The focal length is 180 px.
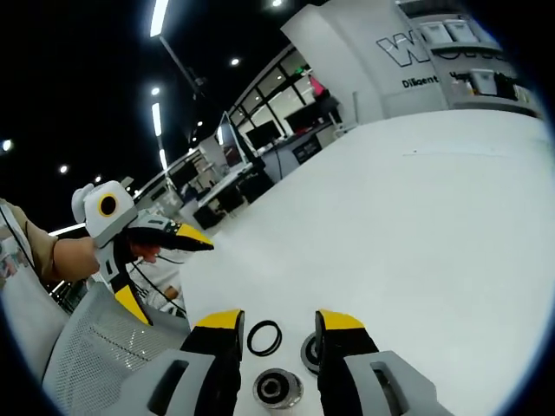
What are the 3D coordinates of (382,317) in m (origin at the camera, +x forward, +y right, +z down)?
(0.133, 0.095, 0.090)

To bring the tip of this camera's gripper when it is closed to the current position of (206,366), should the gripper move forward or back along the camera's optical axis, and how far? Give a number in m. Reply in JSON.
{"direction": "back", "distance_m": 0.081}

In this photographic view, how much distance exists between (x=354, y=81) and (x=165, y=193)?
177.98 inches

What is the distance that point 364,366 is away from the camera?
45 millimetres

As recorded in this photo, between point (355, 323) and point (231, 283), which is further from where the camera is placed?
point (231, 283)

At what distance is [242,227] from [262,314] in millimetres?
313

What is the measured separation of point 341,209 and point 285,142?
6.124ft

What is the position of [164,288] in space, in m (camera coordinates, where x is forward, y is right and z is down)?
(0.803, -0.622, 0.368)

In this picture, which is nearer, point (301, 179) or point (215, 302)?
point (215, 302)

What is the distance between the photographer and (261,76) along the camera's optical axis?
282.4cm

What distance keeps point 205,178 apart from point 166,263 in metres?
3.310

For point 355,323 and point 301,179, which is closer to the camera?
point 355,323

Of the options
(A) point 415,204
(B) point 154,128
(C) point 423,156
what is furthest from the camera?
(B) point 154,128

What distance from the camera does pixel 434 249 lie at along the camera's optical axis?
0.150 meters

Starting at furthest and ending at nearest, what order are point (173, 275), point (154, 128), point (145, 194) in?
point (145, 194) > point (154, 128) > point (173, 275)

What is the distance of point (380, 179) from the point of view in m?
0.330

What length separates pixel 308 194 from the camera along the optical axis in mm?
453

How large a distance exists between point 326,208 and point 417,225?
18.6 centimetres

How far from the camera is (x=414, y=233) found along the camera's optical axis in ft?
0.609

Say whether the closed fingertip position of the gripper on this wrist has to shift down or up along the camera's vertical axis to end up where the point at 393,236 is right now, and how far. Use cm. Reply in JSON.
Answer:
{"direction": "up", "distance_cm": 4.1}

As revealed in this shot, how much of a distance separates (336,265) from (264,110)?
4.394 m

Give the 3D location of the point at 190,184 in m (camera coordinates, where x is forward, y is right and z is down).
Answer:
(3.186, -1.710, -0.688)

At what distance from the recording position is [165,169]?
3951mm

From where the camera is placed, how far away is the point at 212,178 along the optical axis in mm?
3911

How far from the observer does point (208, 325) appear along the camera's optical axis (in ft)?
0.250

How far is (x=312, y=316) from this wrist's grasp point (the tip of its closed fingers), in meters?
0.073

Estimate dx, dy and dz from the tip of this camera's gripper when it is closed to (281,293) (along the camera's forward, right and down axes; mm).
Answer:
(103, -2, 35)
